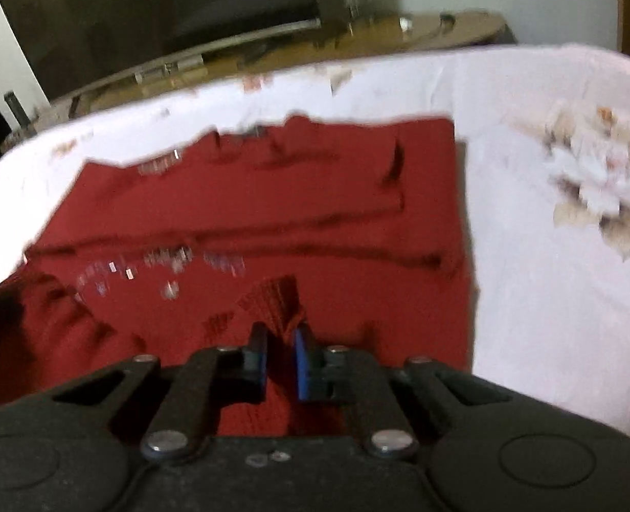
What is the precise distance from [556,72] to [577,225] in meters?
0.302

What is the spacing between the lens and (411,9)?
100.5 centimetres

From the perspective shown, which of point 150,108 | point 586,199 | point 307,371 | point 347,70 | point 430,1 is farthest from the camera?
point 430,1

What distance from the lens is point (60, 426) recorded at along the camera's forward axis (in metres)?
0.052

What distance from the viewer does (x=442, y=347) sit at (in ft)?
0.641

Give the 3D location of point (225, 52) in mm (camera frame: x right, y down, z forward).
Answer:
(-267, -629, 1039)

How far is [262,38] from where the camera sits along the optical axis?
975mm

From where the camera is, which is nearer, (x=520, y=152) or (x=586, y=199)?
(x=586, y=199)

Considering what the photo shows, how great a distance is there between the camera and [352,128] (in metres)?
0.350

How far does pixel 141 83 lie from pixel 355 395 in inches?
54.16

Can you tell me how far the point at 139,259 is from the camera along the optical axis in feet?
1.003

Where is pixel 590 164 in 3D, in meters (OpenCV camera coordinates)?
(0.255, -0.079, 0.275)

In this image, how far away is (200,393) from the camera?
7.2 centimetres

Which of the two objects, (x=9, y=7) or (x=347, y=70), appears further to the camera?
(x=9, y=7)

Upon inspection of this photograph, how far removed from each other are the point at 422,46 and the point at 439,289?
0.775 meters

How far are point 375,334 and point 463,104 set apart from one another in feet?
1.013

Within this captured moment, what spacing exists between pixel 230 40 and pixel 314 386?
1.131m

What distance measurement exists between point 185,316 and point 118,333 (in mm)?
54

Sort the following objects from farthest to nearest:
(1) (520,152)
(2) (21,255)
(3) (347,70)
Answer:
(3) (347,70), (2) (21,255), (1) (520,152)

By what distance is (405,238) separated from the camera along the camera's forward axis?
0.820ft

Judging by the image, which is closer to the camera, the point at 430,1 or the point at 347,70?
the point at 347,70

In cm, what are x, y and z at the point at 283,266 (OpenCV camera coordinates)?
(-2.2, 0.7, 26.2)

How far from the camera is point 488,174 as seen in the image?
30.1 cm
